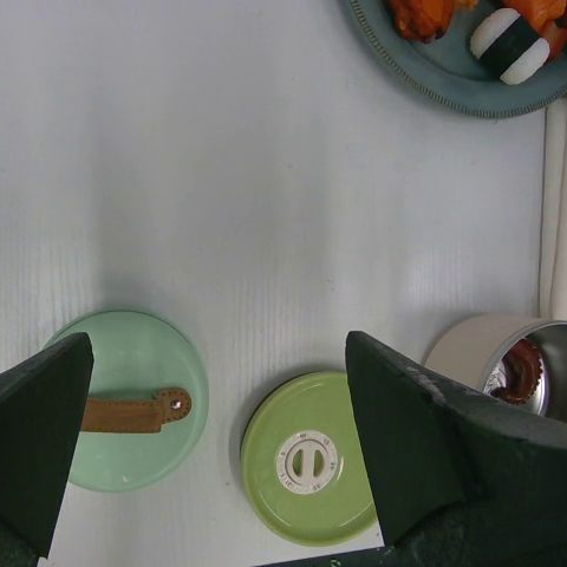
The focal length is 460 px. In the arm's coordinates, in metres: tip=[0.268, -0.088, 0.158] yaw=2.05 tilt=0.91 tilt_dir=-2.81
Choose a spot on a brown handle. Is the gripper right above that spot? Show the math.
Brown handle: at (106, 416)
Where the gripper would land: (175, 317)
Gap right in the image ≈ -0.040 m
Gap up in the image ≈ -0.051 m
Image right, in the arm's axes = (cos(yaw), sin(yaw)) = (cos(2.05), sin(2.05)) = (-0.461, 0.887)
Image up, in the arm's axes = (-sin(yaw), cos(yaw)) = (-0.887, -0.461)
Move = gap right × image right + gap up × image up = -0.040 × (-0.461, 0.887) + (-0.051) × (-0.887, -0.461) = (0.064, -0.012) m
New position = tip + move = (0.268, -0.088) + (0.064, -0.012) = (0.332, -0.100) m
Length of the move = √(0.064² + (-0.012)²) = 0.065 m
Lined up (within 0.02 m)? 0.065 ≥ 0.02, so no
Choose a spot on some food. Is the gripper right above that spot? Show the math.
Food: at (506, 44)
Where the gripper would land: (175, 317)
Gap right in the image ≈ 0.209 m
Gap up in the image ≈ 0.175 m
Image right, in the arm's axes = (cos(yaw), sin(yaw)) = (cos(2.05), sin(2.05)) = (-0.461, 0.887)
Image up, in the arm's axes = (-sin(yaw), cos(yaw)) = (-0.887, -0.461)
Move = gap right × image right + gap up × image up = 0.209 × (-0.461, 0.887) + 0.175 × (-0.887, -0.461) = (-0.252, 0.105) m
New position = tip + move = (0.268, -0.088) + (-0.252, 0.105) = (0.016, 0.017) m
Length of the move = √((-0.252)² + 0.105²) = 0.273 m
Lined up (within 0.02 m)? 0.273 ≥ 0.02, so no
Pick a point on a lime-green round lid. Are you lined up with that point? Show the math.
Lime-green round lid: at (304, 469)
Where the gripper would land: (175, 317)
Gap right in the image ≈ 0.083 m
Gap up in the image ≈ -0.100 m
Image right, in the arm's axes = (cos(yaw), sin(yaw)) = (cos(2.05), sin(2.05)) = (-0.461, 0.887)
Image up, in the arm's axes = (-sin(yaw), cos(yaw)) = (-0.887, -0.461)
Move = gap right × image right + gap up × image up = 0.083 × (-0.461, 0.887) + (-0.100) × (-0.887, -0.461) = (0.050, 0.120) m
New position = tip + move = (0.268, -0.088) + (0.050, 0.120) = (0.318, 0.032) m
Length of the move = √(0.050² + 0.120²) = 0.130 m
Lined up (within 0.02 m)? 0.130 ≥ 0.02, so no
